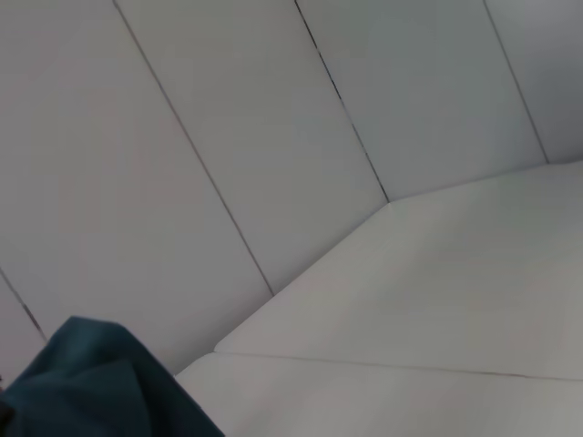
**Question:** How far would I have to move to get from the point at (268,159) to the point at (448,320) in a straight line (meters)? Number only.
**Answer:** 0.583

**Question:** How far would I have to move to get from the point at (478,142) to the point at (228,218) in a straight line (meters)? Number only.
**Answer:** 0.509

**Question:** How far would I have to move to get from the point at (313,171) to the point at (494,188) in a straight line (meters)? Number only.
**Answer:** 0.372

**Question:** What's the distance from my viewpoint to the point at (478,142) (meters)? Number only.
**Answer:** 1.082

